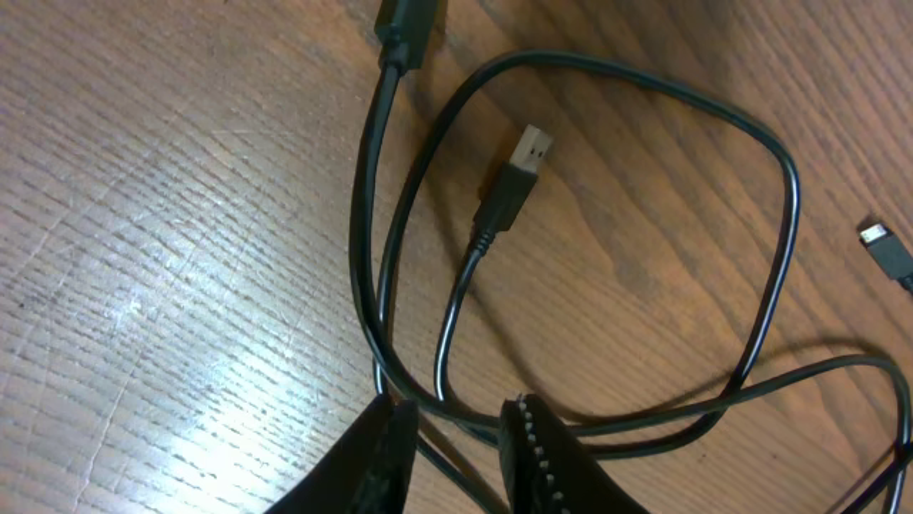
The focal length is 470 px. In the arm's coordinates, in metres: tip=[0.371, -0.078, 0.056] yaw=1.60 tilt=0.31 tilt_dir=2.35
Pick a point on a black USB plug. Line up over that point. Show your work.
Black USB plug: at (879, 240)
Spot straight below the gripper: (413, 311)
Error right in the picture ≈ 0.188 m
Error up in the picture ≈ 0.020 m
Picture right, in the arm's axes = (cos(yaw), sin(yaw)) = (cos(1.60), sin(1.60)) = (-0.029, 1.000)
Picture up, in the arm's axes = (-sin(yaw), cos(yaw)) = (-1.000, -0.029)
Move = error right × picture right + error up × picture up = 0.188 × (-0.029, 1.000) + 0.020 × (-1.000, -0.029) = (-0.025, 0.187) m
Target = tip + move = (0.371, -0.078) + (-0.025, 0.187) = (0.346, 0.109) m
Distance to move = √((-0.025)² + 0.187²) = 0.189 m
Lined up before the move (within 0.02 m)? 0.189 ≥ 0.02, so no
